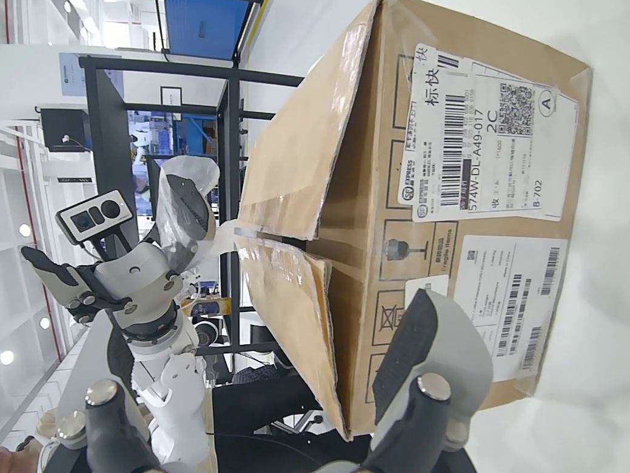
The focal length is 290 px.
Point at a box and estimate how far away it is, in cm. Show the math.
Pixel: (452, 192)
Endpoints: (363, 432), (446, 9)
Span in the image = sqrt((446 - 363)^2 + (432 - 9)^2) = 431 px
Real span: about 24.0 cm
Distance = focal length * real span / span in the image = 290 * 24.0 / 431 = 16.1 cm
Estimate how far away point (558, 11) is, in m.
0.176
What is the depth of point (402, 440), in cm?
6.5
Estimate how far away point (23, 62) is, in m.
2.968
